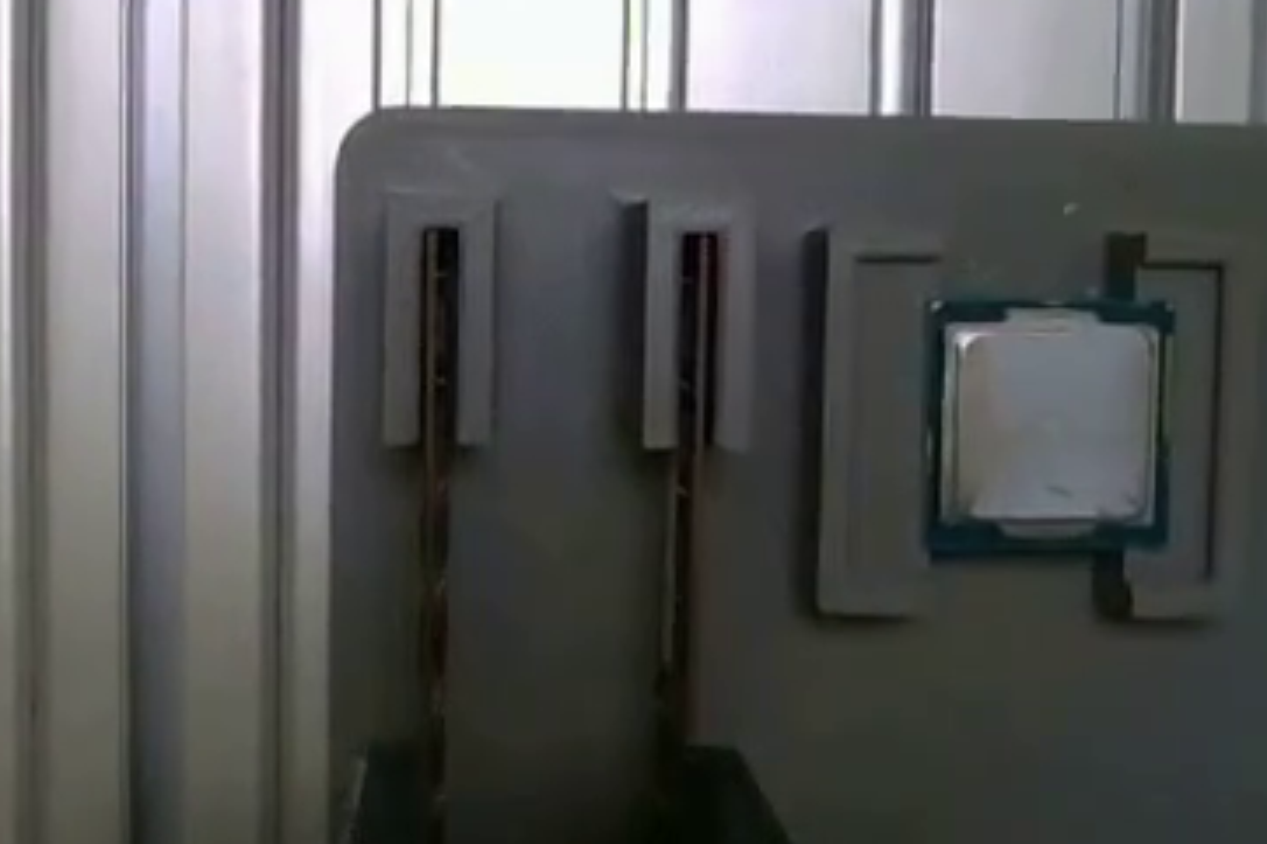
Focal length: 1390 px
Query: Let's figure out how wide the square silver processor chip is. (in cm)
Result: 3.3 cm.
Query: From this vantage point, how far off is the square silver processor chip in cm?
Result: 20.1 cm.
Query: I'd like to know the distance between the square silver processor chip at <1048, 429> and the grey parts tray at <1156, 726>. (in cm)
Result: 5.5 cm.
